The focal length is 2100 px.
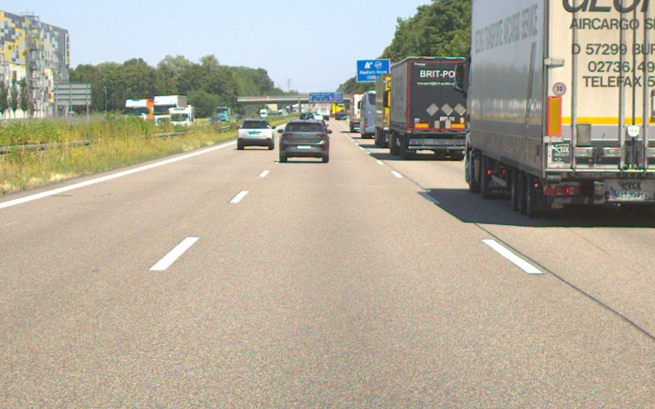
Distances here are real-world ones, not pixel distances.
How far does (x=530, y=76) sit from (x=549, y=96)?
3.00 metres

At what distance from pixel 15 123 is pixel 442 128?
28.2 metres

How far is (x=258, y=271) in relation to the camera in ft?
66.8

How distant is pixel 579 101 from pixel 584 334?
1414 centimetres

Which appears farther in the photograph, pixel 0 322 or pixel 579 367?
pixel 0 322

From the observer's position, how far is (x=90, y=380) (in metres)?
12.0

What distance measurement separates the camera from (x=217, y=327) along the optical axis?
15035mm

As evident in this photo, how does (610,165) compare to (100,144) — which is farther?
(100,144)

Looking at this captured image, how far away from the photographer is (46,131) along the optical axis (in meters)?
58.5

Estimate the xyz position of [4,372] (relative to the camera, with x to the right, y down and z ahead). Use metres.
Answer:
(-1.90, 0.98, 12.41)

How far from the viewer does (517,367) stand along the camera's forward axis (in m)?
12.8

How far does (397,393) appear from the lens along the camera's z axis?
11.5m

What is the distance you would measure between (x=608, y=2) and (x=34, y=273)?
38.4 ft

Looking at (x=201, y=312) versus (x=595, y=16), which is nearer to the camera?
(x=201, y=312)

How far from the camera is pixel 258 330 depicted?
48.8ft

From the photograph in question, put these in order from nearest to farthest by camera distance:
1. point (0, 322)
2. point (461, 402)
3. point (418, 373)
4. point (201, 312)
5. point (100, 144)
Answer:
point (461, 402) < point (418, 373) < point (0, 322) < point (201, 312) < point (100, 144)

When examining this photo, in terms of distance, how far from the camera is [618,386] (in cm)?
1190

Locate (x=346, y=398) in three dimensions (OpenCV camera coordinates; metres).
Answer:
(0.10, 1.04, 11.38)

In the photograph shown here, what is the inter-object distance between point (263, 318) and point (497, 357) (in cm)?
263

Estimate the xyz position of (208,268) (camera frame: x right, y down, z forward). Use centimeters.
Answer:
(-119, 63, 2100)

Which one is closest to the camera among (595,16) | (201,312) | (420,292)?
(201,312)

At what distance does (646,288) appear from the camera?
18.9m

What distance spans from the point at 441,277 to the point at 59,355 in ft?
23.8
